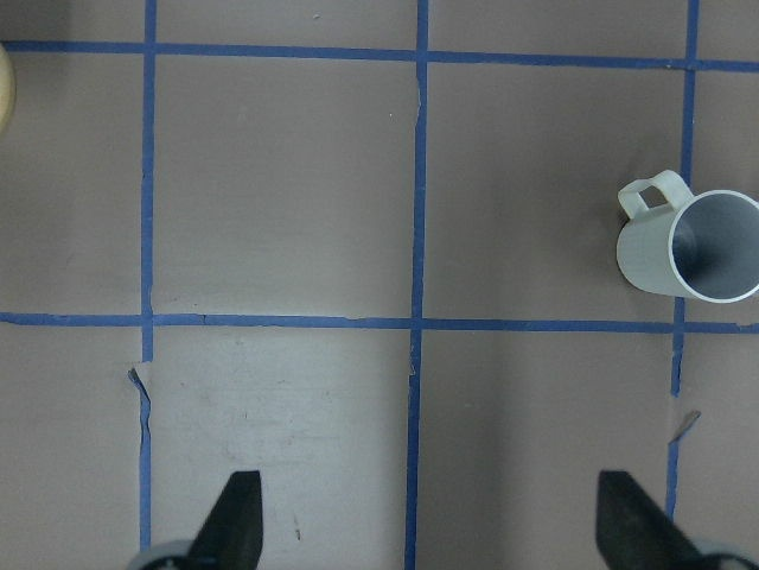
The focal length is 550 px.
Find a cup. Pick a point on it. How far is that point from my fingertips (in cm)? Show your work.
Where the fingertips would meet: at (425, 484), depth ≈ 16.0 cm
Cup: at (683, 244), depth ≈ 50.0 cm
Forward = object depth - fingertip depth = 50.0 - 16.0 = 34.0 cm
Right of the fingertips ≈ 26.1 cm
Down from the fingertips ≈ -9.7 cm
Total distance = √(forward² + right² + down²) = √(34.0² + 26.1² + (-9.7)²) = 43.9 cm
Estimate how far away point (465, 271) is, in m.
0.496
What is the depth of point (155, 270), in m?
0.489
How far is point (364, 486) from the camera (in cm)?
50.0
